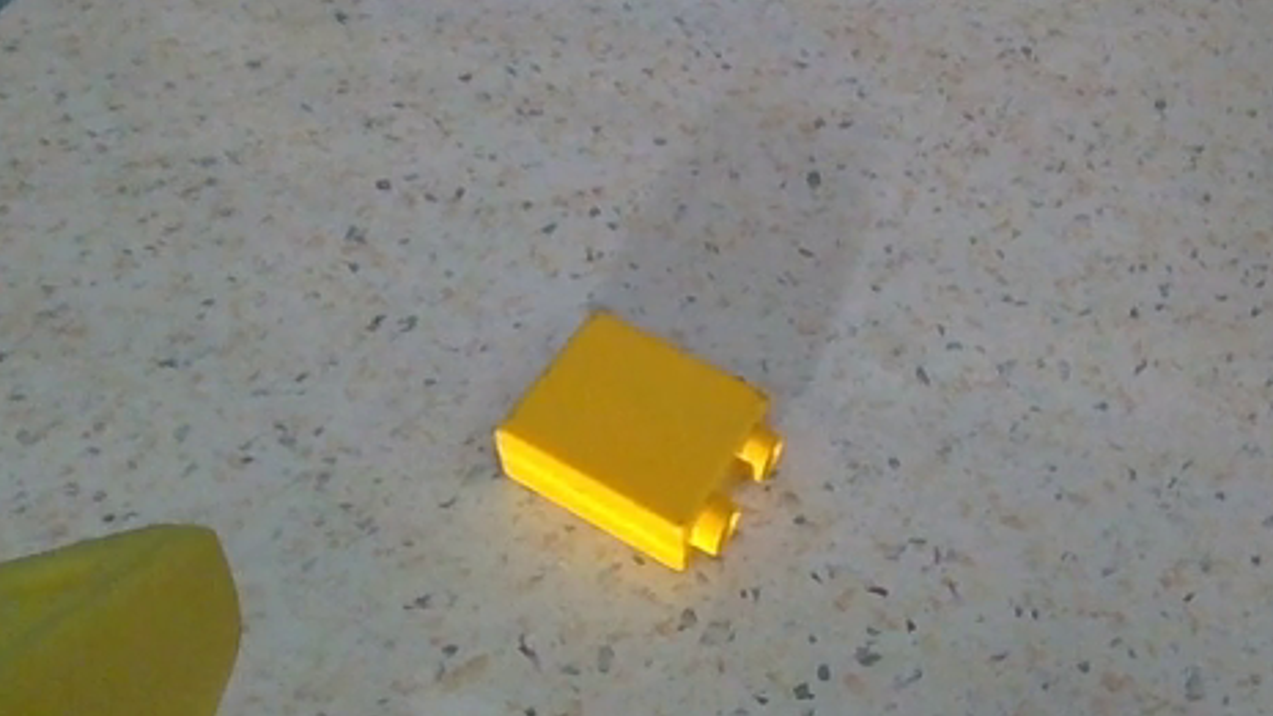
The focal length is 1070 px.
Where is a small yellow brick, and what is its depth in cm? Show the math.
Position in the image: (640, 432)
Edge pixels: (593, 523), (690, 354)
Apparent span = sqrt((690 - 593)**2 + (523 - 354)**2) = 195 px
Physical span ~ 3.4 cm
Depth = focal length * physical span / apparent span = 1070 * 3.4 / 195 = 18.7 cm
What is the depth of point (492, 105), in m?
0.266
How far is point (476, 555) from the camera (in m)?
0.185
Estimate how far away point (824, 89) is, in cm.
27.4
